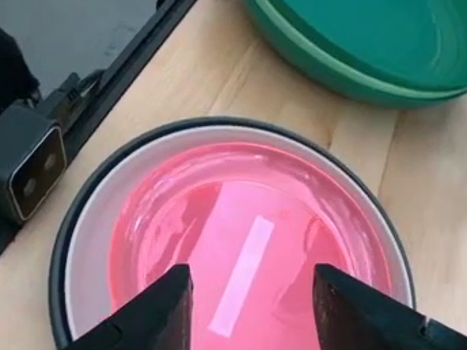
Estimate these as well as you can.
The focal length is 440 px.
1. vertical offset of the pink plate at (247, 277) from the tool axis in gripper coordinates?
down by 72 millimetres
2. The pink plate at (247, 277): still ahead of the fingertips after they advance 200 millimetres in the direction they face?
no
